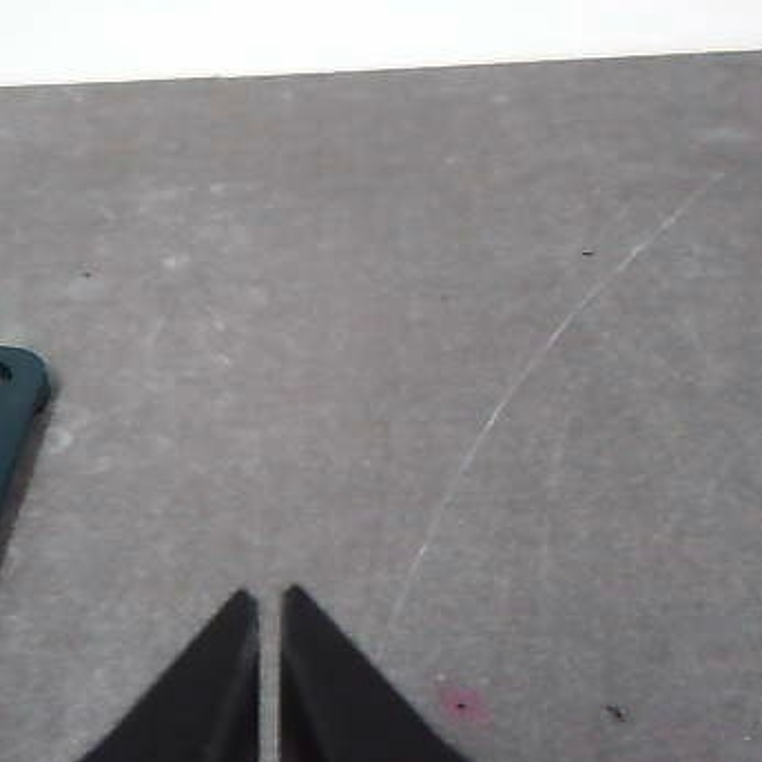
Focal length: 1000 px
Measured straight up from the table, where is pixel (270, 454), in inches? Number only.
0.0
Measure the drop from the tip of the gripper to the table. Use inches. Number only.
4.5
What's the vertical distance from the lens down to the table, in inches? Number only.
8.2
